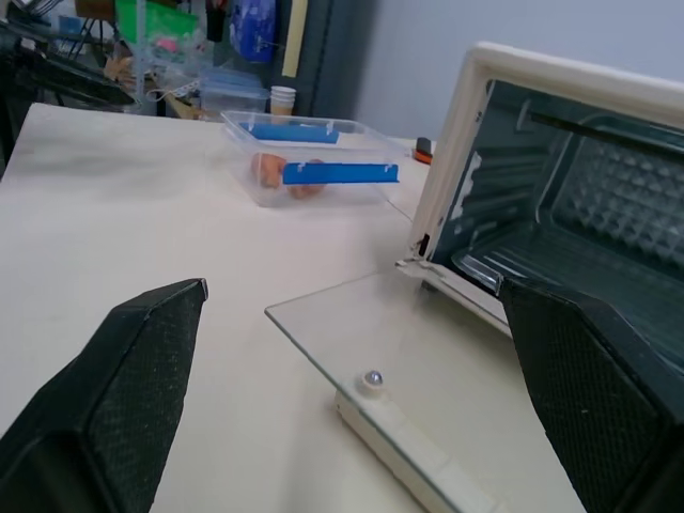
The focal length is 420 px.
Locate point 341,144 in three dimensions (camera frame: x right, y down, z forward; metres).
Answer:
(0.007, -0.157, 0.600)

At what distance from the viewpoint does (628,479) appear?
60 millimetres

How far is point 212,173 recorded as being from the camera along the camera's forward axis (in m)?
0.51

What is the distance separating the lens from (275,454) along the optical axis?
20.7 centimetres

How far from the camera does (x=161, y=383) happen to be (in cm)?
7.5

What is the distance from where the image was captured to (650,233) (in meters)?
0.39

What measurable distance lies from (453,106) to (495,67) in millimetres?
36

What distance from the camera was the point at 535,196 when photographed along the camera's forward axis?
0.42m

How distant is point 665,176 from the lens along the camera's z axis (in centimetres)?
37.1

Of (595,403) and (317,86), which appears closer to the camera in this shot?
(595,403)

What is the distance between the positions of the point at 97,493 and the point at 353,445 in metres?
0.18

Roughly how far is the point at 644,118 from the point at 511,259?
0.512ft

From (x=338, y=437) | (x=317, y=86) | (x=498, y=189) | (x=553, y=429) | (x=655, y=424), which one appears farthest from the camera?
(x=317, y=86)

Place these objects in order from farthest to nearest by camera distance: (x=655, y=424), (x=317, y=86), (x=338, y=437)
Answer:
(x=317, y=86) > (x=338, y=437) > (x=655, y=424)

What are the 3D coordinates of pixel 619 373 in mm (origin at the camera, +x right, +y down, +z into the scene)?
(42, 18, 62)

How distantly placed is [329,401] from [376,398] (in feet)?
0.11

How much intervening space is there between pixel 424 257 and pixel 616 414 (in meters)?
0.26

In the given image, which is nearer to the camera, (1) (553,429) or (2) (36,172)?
(1) (553,429)

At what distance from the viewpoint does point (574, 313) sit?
0.07 metres

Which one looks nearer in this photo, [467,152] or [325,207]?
[467,152]

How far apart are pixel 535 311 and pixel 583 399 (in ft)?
0.07

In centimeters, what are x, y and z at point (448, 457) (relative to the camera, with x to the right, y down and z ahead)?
(5.4, 9.8, 20.3)

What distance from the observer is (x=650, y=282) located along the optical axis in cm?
37.6
